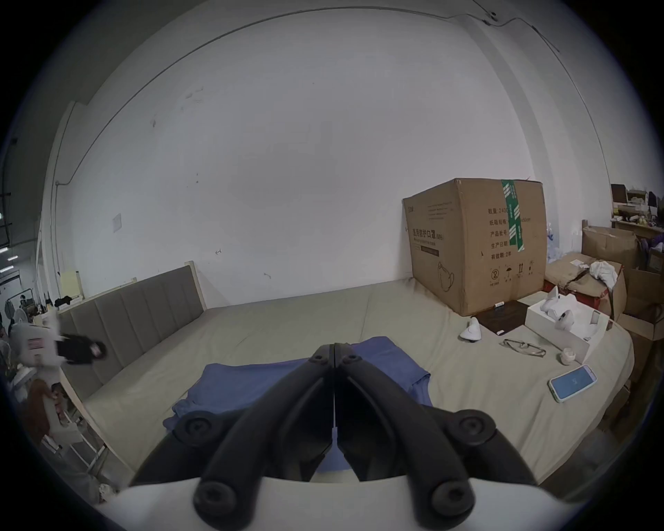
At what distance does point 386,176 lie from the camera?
1.09m

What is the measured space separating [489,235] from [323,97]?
126.7 cm

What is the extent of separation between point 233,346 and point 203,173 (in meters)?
1.20

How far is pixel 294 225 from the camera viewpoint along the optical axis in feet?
3.85

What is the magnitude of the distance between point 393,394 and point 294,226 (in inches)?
46.29

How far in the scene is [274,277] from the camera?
1.24 m

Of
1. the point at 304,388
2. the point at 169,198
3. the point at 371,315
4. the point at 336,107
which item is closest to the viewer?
the point at 304,388

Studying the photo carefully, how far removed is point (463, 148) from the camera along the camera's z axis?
100.9 centimetres

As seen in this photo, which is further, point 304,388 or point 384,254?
point 384,254

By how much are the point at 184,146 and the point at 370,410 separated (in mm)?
1835

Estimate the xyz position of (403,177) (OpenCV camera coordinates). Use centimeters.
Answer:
(44.7, -54.8, 109.0)

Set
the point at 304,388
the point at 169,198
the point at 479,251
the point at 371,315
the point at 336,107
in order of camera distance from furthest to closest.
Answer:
1. the point at 169,198
2. the point at 336,107
3. the point at 371,315
4. the point at 479,251
5. the point at 304,388

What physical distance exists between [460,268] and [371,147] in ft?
2.94

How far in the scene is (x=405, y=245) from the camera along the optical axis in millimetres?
1175

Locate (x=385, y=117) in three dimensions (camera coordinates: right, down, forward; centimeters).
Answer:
(34.6, -96.3, 100.8)

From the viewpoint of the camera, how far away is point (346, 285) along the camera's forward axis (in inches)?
48.56

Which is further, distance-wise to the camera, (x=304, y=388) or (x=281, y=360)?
(x=281, y=360)

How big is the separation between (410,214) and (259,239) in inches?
36.95

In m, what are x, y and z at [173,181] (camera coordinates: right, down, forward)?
(-1.241, -0.660, 1.119)

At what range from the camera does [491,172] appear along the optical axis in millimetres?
1025

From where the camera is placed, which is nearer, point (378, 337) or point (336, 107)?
point (378, 337)

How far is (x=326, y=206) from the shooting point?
45.06 inches

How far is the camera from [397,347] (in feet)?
1.76
